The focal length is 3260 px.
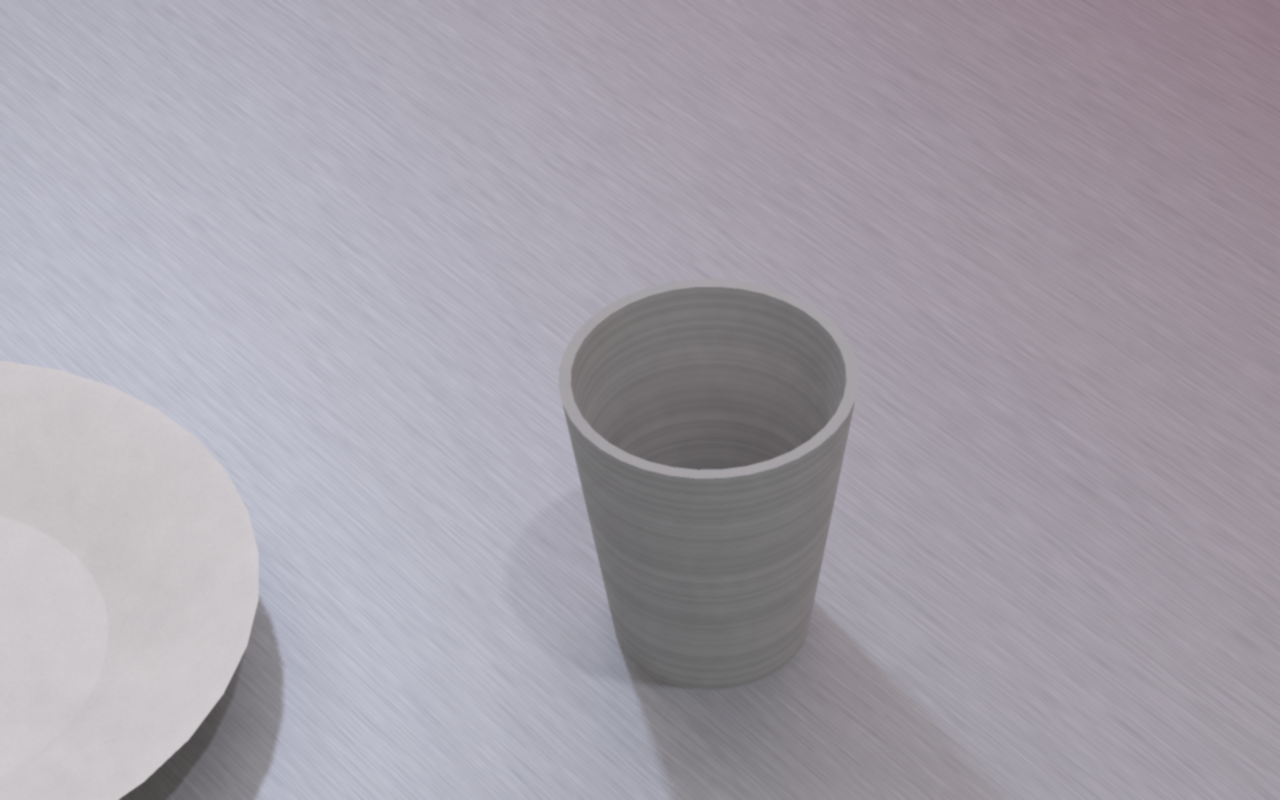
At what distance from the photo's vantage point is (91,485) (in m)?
0.88

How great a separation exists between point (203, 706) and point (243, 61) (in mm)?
301

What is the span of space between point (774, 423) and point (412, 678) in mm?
114

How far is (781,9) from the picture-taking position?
1.05 meters

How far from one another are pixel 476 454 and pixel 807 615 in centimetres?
11.8

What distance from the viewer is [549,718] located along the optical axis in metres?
0.83

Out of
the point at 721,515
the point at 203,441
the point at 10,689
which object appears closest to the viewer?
the point at 721,515

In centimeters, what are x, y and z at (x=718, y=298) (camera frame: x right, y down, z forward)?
(2.0, -2.6, 82.3)

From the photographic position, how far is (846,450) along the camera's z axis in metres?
0.90

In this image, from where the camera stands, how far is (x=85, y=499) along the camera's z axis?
0.88 metres

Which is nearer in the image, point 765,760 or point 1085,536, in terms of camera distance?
point 765,760

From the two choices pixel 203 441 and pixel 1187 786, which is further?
pixel 203 441

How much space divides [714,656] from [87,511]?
0.18m

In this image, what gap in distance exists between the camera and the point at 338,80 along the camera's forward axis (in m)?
1.03

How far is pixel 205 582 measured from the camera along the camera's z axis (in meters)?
0.84

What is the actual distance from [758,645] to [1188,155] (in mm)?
258

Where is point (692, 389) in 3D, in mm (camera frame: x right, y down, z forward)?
(14, -3, 838)

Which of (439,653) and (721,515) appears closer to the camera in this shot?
(721,515)

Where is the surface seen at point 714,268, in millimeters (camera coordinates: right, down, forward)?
(22, -39, 959)

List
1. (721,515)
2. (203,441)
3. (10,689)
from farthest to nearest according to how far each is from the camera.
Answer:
(203,441) → (10,689) → (721,515)

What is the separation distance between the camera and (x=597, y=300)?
0.95m

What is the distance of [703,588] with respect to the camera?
801 millimetres

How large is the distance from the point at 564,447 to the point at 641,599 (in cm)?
9.8
